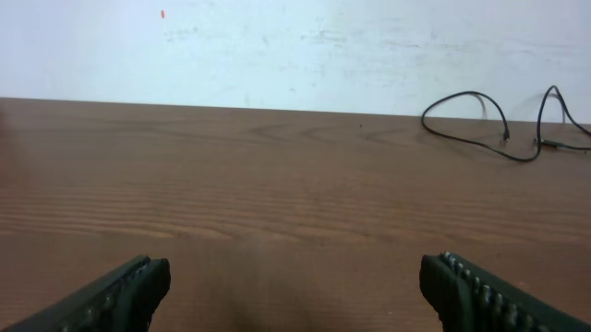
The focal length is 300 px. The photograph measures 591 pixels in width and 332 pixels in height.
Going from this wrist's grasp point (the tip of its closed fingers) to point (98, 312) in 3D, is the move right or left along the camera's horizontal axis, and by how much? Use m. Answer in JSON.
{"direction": "left", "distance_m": 0.043}

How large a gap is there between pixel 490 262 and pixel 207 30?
0.54 m

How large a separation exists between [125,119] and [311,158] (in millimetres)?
343

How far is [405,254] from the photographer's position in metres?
0.32

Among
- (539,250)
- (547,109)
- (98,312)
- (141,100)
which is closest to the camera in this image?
(98,312)

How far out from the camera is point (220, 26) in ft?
1.73

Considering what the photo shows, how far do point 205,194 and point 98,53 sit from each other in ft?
1.25

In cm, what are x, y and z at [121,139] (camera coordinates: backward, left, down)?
(-47.4, 28.1, -4.2)

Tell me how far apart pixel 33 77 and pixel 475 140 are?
2.731 feet

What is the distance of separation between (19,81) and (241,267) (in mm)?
602

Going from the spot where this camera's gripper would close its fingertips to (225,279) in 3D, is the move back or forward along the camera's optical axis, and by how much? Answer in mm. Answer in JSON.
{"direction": "forward", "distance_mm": 181}

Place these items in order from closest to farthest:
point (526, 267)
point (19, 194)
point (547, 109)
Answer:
point (526, 267), point (19, 194), point (547, 109)

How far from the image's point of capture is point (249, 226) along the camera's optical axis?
33.6 cm

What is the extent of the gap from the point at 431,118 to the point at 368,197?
1.072 ft

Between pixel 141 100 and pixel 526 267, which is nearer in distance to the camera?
pixel 526 267

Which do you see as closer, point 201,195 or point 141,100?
point 201,195

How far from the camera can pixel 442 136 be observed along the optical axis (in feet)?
1.83

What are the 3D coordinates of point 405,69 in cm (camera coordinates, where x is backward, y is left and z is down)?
(-57.5, -20.7, -18.5)

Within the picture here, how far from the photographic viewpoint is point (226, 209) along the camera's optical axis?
355 mm

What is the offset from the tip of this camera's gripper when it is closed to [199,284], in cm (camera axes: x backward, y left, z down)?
(-17.6, 8.9, 7.4)

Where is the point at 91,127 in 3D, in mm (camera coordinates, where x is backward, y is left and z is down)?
(-499, 346, -64)

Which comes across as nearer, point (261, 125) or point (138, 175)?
point (138, 175)

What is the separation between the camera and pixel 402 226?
35.2 centimetres

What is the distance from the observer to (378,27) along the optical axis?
0.54m

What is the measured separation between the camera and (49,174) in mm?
389

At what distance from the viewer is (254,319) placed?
0.812ft

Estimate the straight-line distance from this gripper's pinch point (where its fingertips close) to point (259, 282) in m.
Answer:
0.20
